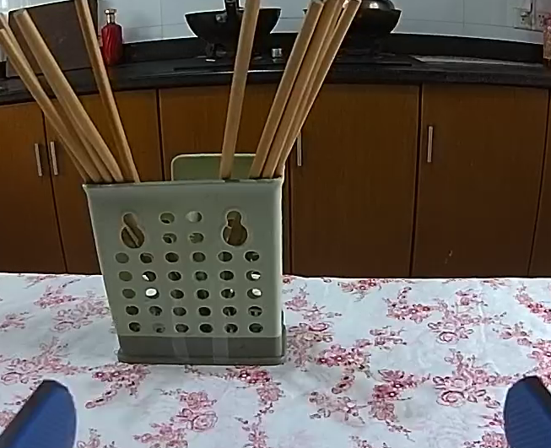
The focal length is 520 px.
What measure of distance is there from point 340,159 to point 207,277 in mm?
1169

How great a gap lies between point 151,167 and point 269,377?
1.23m

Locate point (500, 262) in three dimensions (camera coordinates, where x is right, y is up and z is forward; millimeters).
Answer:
(726, -122, 1561)

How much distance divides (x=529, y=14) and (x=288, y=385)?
1.99 meters

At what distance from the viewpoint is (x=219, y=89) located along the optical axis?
1416 millimetres

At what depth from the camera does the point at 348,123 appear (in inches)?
56.47

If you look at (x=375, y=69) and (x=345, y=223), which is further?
(x=345, y=223)

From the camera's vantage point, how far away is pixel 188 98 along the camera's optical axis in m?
1.43

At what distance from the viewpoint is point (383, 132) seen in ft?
4.71

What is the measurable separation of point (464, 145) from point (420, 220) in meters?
0.26

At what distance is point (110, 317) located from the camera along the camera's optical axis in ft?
1.42

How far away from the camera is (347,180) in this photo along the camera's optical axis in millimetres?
1491

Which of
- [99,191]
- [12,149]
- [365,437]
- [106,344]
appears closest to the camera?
[365,437]

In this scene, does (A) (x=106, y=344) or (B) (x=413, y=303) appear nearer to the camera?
(A) (x=106, y=344)

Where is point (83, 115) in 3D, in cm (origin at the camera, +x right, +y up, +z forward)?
(-11.2, 6.4, 28.4)

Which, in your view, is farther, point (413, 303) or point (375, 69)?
point (375, 69)

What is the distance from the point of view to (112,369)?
0.36 metres

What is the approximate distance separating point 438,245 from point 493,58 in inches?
33.54

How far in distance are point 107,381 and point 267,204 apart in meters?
0.17

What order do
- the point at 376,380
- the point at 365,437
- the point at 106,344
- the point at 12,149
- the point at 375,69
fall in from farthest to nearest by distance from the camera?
the point at 12,149, the point at 375,69, the point at 106,344, the point at 376,380, the point at 365,437

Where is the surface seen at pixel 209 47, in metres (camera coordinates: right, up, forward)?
(-0.220, 0.586, 1.648)

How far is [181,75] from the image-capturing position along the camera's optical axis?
1409mm

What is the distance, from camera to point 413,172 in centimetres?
147.2
